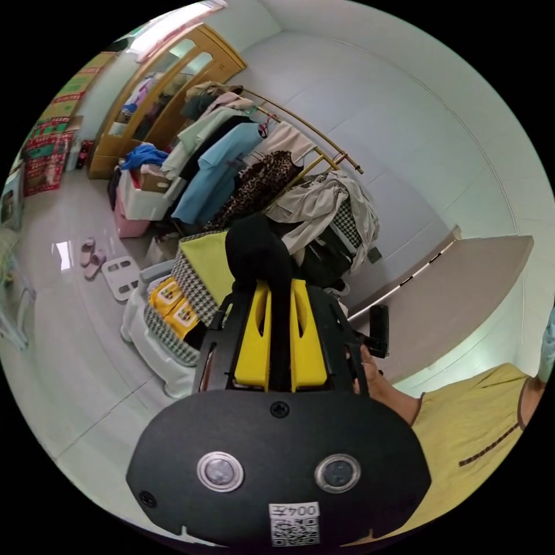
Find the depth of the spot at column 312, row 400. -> 0.05 meters
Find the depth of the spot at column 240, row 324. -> 0.08 meters
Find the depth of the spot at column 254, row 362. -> 0.07 meters
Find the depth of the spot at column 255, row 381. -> 0.06 meters
